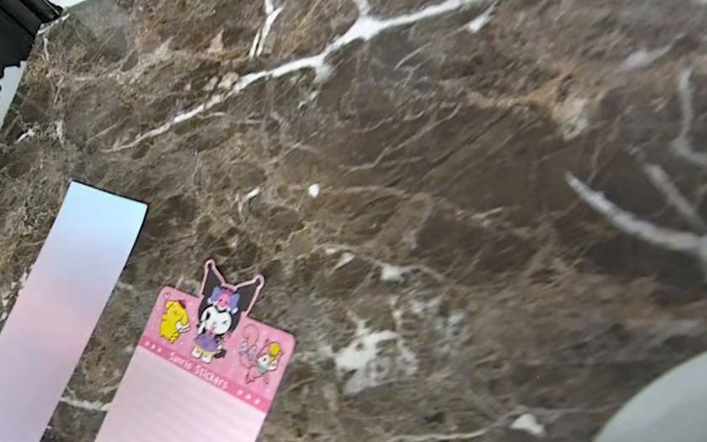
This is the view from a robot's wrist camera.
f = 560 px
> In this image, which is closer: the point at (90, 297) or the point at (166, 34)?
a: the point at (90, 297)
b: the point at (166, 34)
a
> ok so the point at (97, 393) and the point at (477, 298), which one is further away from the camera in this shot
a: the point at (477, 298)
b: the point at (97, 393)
b
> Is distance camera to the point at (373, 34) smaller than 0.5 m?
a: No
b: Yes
b
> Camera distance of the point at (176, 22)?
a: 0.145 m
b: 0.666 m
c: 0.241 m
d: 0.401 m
d
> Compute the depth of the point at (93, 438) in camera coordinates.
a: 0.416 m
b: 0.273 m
b
